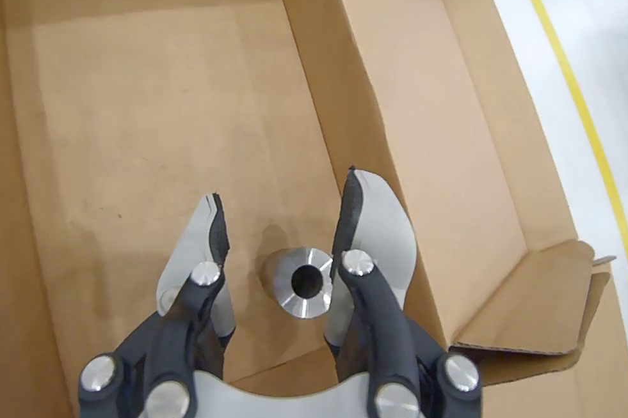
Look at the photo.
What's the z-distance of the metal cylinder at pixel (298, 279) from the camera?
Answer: 16.8 cm
